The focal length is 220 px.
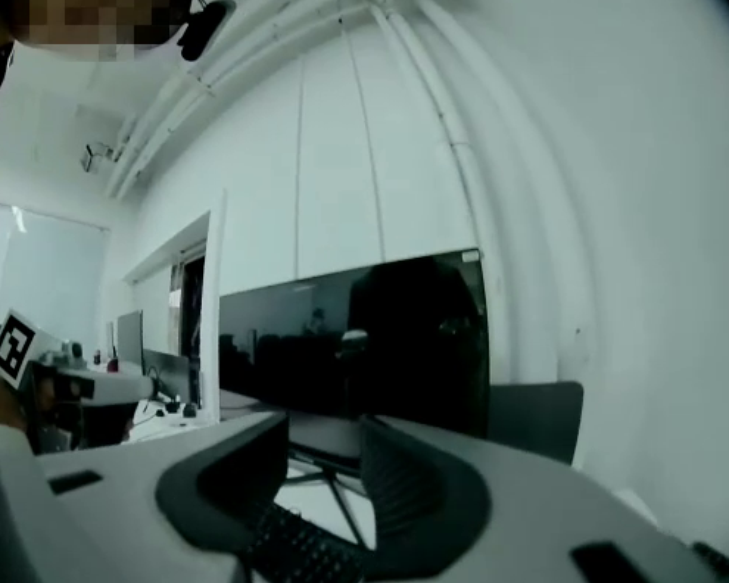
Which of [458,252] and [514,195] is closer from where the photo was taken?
[458,252]

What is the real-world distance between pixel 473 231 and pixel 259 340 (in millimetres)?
530

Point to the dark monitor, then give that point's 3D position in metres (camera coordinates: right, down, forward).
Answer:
(354, 346), at (-0.016, 0.091, 0.358)

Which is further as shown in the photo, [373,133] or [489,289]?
[373,133]

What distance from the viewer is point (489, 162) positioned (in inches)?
20.90

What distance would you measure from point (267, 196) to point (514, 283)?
2.996ft

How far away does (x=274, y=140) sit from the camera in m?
0.884

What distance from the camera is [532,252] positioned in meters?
0.471

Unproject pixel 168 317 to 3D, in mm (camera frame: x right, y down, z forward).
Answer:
(-1573, 186, 1384)

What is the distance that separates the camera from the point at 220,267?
2.956 feet

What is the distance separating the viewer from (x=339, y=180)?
2.353ft

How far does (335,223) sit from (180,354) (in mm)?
1590

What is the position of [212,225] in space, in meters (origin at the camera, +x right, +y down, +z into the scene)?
(-0.744, -0.343, 0.941)

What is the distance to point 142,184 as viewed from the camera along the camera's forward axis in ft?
5.643

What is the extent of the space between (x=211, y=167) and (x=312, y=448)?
5.086 ft

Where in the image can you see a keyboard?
[302,558]

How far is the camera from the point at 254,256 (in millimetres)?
819

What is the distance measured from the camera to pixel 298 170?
31.34 inches

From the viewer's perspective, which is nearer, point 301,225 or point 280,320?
point 280,320
